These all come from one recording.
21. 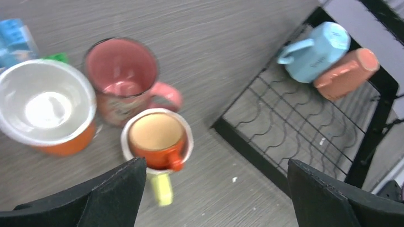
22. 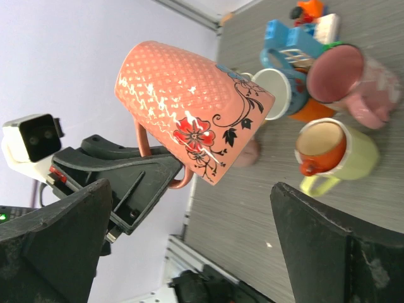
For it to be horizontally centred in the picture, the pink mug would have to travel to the left.
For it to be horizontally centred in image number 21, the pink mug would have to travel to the left.
